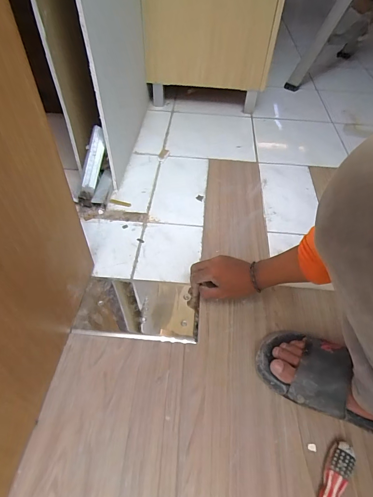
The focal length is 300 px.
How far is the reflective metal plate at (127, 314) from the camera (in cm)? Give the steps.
Edges: (79, 306), (198, 316)
Real size ~ 23.5 cm
Size in the image = sqrt((198 - 79)**2 + (316 - 306)**2) = 119 px
Distance from the camera = focal length * real size / size in the image = 300 * 23.5 / 119 = 59.2 cm
